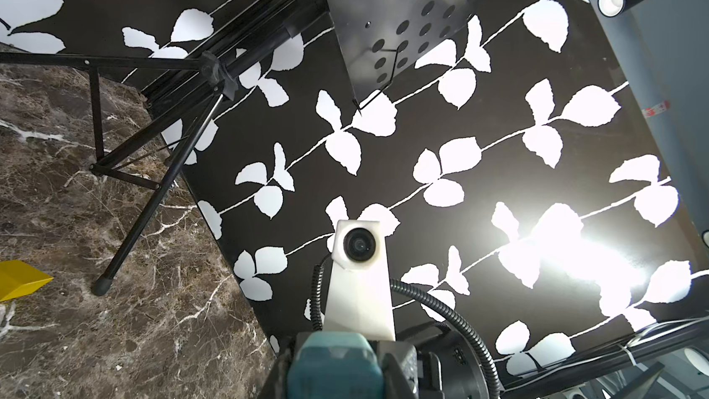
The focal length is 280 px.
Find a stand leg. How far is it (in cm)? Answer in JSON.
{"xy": [102, 284], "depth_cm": 38.2}
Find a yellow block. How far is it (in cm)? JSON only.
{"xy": [15, 279], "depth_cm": 29.6}
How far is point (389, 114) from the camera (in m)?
0.647
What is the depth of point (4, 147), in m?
0.368
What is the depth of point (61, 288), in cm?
35.5
